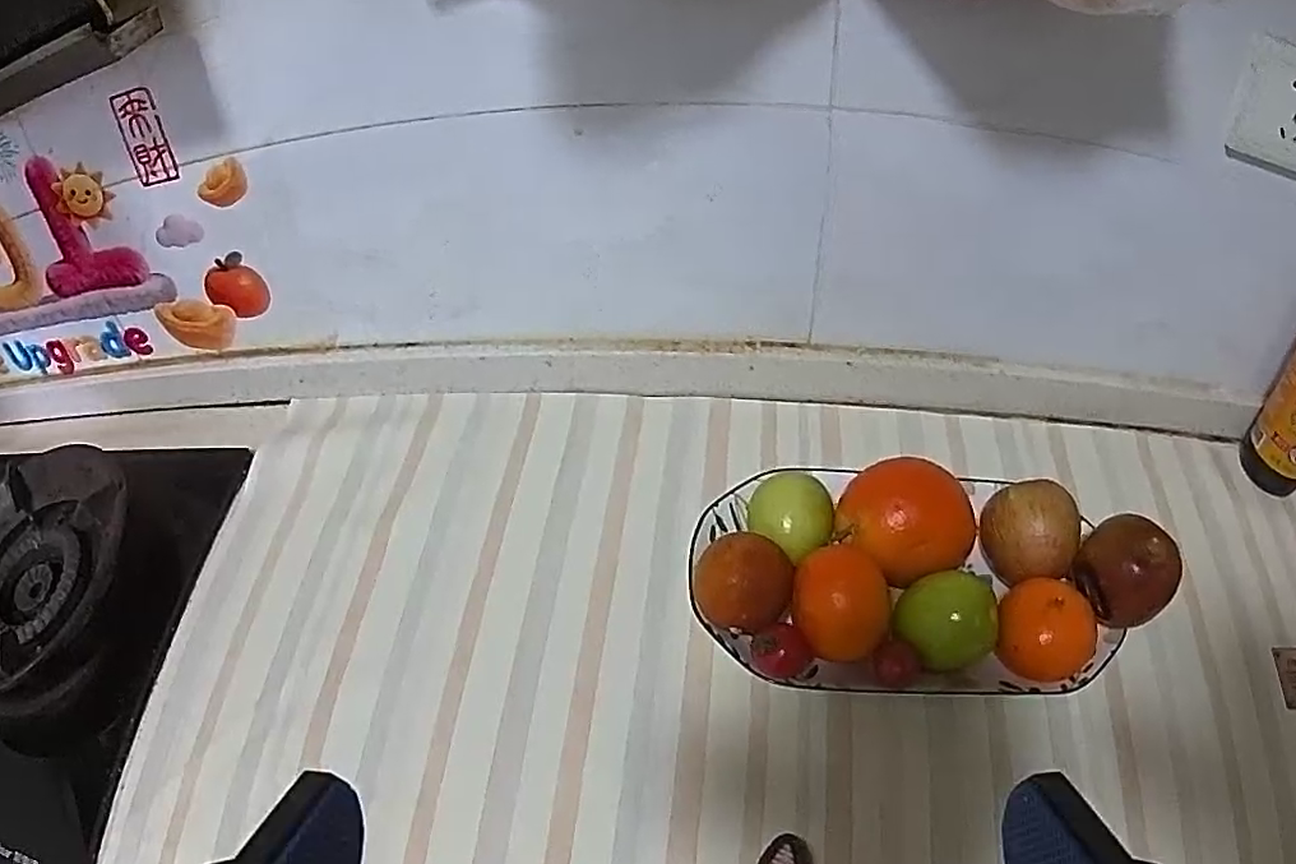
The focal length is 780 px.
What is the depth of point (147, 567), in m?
0.486
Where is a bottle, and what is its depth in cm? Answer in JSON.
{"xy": [1264, 449], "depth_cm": 48.5}
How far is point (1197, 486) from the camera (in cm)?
50.5
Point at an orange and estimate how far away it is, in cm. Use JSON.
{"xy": [903, 513], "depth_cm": 40.9}
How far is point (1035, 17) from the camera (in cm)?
31.8
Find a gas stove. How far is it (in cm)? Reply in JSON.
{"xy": [52, 610], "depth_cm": 43.7}
